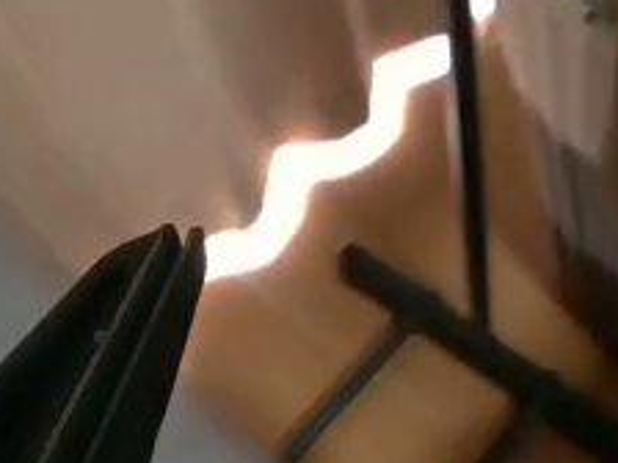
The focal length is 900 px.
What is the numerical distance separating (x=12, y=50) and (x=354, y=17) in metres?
0.304

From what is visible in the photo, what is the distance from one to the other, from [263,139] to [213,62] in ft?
0.354

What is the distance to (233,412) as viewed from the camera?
908 mm

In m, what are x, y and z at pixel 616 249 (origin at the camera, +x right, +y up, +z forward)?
(0.256, -0.014, 0.720)

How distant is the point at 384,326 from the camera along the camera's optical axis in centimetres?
91.8

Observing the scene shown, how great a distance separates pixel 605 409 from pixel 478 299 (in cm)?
16.3

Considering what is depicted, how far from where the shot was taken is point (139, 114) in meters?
0.714

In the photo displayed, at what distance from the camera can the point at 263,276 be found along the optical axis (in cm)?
94.6

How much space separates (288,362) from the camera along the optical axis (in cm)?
91.6

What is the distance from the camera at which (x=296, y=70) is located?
0.806 m

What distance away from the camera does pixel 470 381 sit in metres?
0.871

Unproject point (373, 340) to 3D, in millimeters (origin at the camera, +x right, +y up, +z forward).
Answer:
(68, -111, 912)

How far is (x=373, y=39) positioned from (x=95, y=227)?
0.995 feet

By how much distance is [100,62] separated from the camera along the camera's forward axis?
0.669 m

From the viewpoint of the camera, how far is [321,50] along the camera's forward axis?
813mm

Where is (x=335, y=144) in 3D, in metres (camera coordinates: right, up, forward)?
(0.030, 0.086, 0.903)
